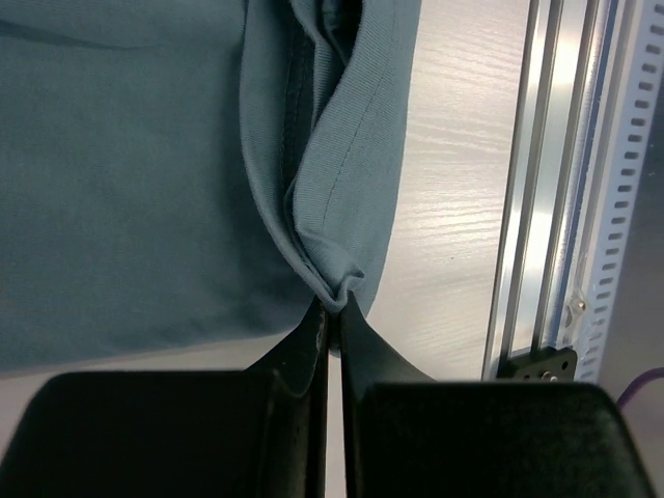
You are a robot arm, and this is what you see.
Question: Tell which is farther away: the surface at (x=450, y=215) or the surface at (x=286, y=228).
Answer: Comparing the surface at (x=450, y=215) with the surface at (x=286, y=228), the object at greater depth is the surface at (x=450, y=215).

Question: From the camera's point of view, is the surface at (x=130, y=169) more than 6 cm away? Reply YES or NO.
Answer: YES

Question: Please verify whether the lens is less than 40 cm from the surface at (x=241, y=168). Reply YES or NO.
Answer: YES

Question: From this vantage point, how far off is the surface at (x=460, y=84)? Give it in centimeters.
Answer: In camera coordinates, the surface at (x=460, y=84) has a depth of 19.3 cm.

Question: I need to know which of the surface at (x=556, y=271) and the surface at (x=3, y=343) is farther from the camera.
Answer: Of the surface at (x=556, y=271) and the surface at (x=3, y=343), the one sitting further away is the surface at (x=556, y=271).

